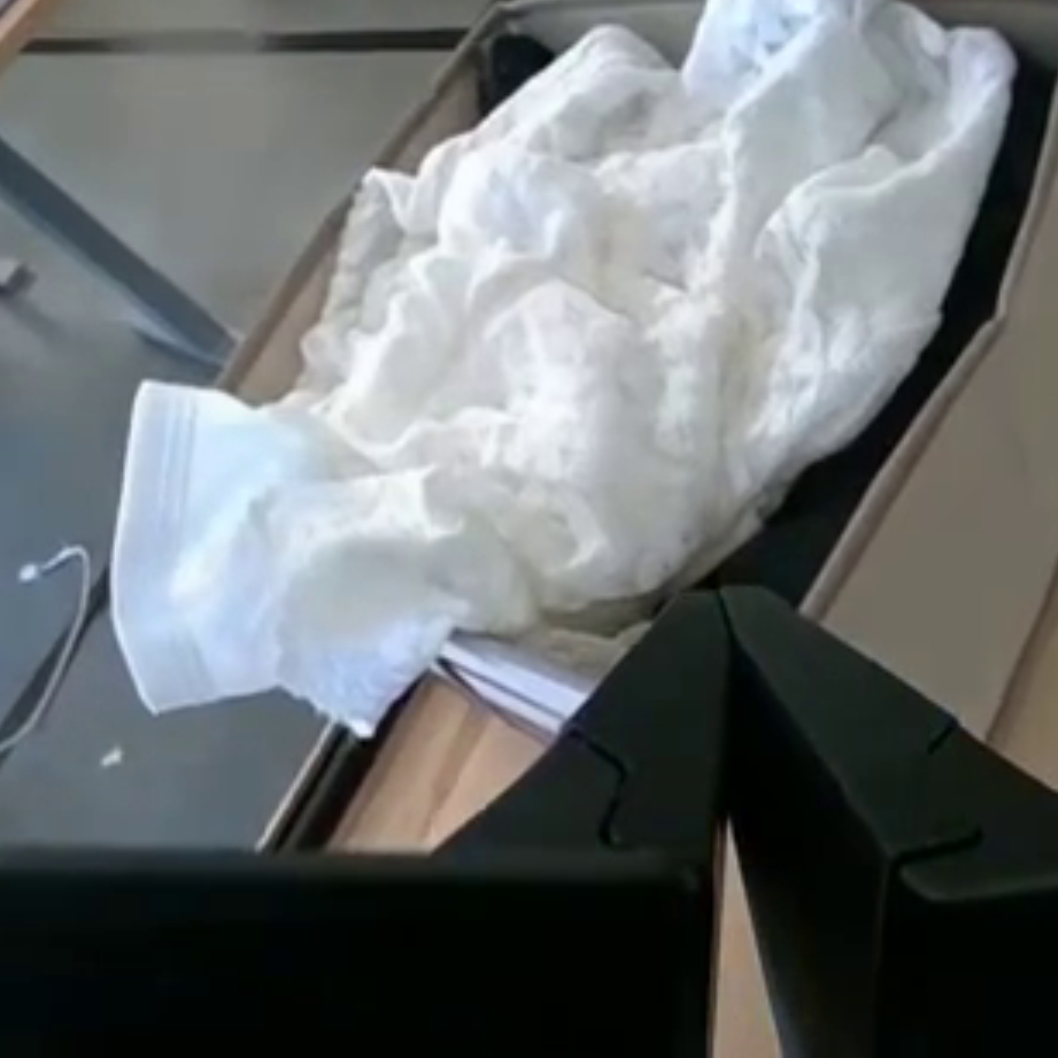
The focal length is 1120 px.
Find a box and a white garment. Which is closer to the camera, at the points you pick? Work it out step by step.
Box: at (914, 535), depth ≈ 34.9 cm
White garment: at (632, 318), depth ≈ 43.9 cm
Compare the depths: 34.9 < 43.9
Answer: box
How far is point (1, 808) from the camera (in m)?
1.841
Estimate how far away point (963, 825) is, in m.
0.061
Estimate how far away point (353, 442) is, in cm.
43.3
